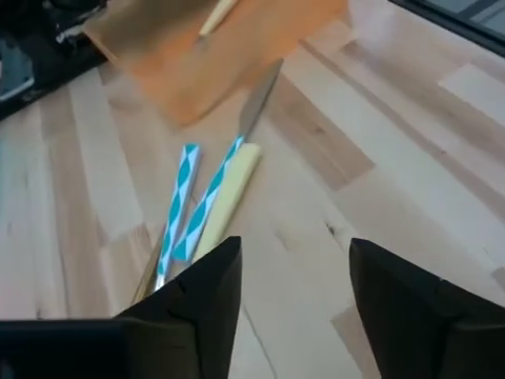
Tell me which is farther from the gripper's fingertips, the teal-and-white striped handle at pixel <187, 243> or the yellow handle at pixel <247, 156>.
[A] the teal-and-white striped handle [B] the yellow handle
B
is the robot's hand on the left or right of the blade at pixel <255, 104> in this shot?
[A] left [B] right
B
To reach the teal-and-white striped handle at pixel <187, 243>, which vertical direction in the picture must the blade travel?
[A] down [B] up
A
